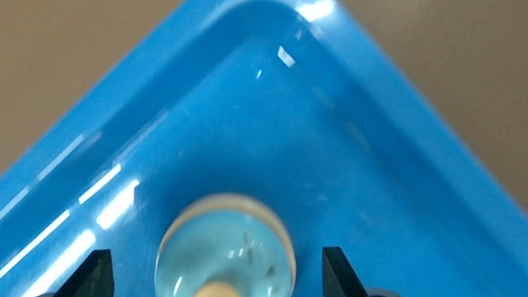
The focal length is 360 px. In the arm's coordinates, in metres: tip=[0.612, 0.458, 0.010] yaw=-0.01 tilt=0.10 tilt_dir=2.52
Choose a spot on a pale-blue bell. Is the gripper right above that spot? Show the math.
Pale-blue bell: pixel (225, 271)
Where the gripper would land: (217, 254)
Offset right in the image ~ 0.007 m
Offset up in the image ~ 0.003 m
Image right, in the arm's axes = (cos(yaw), sin(yaw)) = (cos(-0.01), sin(-0.01)) = (1.000, -0.010)
Image up, in the arm's axes = (-sin(yaw), cos(yaw)) = (0.010, 1.000)
Move = offset right * image right + offset up * image up = 0.007 * (1.000, -0.010) + 0.003 * (0.010, 1.000) = (0.007, 0.003) m
Target = tip + move = (0.612, 0.458) + (0.007, 0.003) = (0.619, 0.461) m
Length of the move = sqrt(0.007**2 + 0.003**2) = 0.008 m
Lined up (within 0.02 m)? 0.008 < 0.02, so yes
